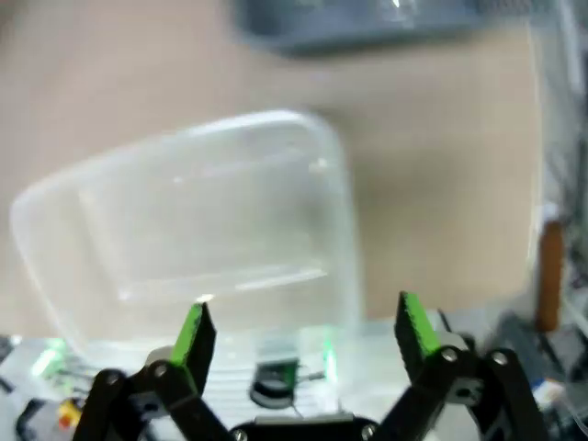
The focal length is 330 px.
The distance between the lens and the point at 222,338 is 40.4 centimetres.
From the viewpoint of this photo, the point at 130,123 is 31.4 centimetres away.
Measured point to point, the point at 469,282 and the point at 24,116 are 59.9 centimetres apart.
